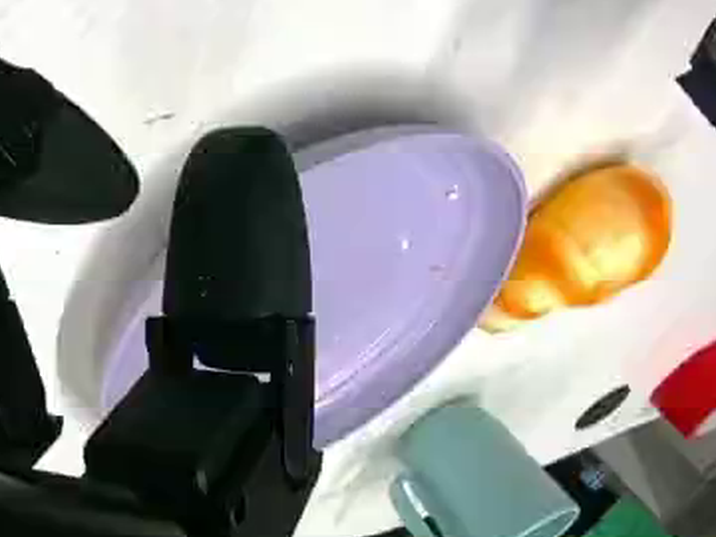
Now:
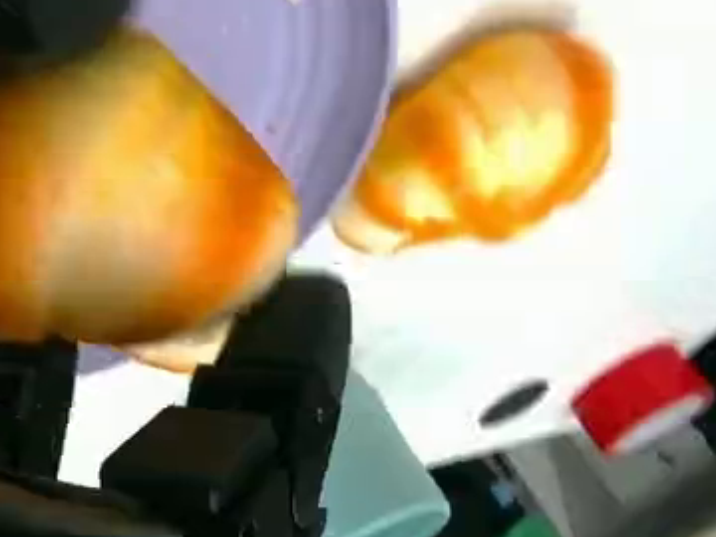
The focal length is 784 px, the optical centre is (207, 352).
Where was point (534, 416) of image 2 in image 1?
[618, 413]
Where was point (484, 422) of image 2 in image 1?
[579, 426]
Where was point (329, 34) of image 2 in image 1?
[476, 212]
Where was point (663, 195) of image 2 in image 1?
[709, 235]
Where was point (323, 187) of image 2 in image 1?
[472, 305]
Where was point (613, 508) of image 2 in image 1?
[692, 478]
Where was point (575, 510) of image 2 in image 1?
[658, 485]
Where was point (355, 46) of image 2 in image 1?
[494, 218]
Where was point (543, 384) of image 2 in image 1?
[626, 387]
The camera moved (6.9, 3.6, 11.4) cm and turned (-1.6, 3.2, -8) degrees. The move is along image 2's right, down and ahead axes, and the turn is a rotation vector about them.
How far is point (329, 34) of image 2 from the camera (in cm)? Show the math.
In image 1: (476, 212)
Lens distortion: small
Corrected for the turn = (476, 212) rotated by (1.6, -3.2, 8) degrees = (447, 227)
Disparity in y = 227 - 34 = 193 px
Pixels from centre = 227 - 352 = -125 px
Depth = (focal length * move down - pixels from centre * move ahead) / disparity = (784 * 3.6 - (-125) * 11.4) / 193 = (2822.4 - (-1425)) / 193 = 4247.4 / 193 = 22.0 cm
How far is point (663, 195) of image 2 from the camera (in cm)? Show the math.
In image 1: (709, 235)
Lens distortion: too large to triangulate
Depth by eye ≈ 40.6 cm
